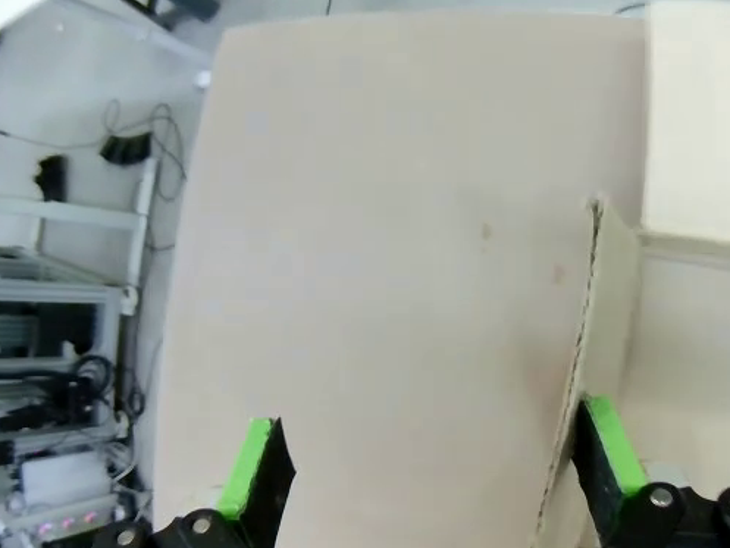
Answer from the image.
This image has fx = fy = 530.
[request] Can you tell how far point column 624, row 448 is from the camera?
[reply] About 10.8 centimetres from the camera.
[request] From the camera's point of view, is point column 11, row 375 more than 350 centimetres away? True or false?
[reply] False.
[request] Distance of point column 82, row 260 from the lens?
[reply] 222.1 centimetres.
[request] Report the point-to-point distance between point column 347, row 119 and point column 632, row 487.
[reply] Close to 38.1 centimetres.
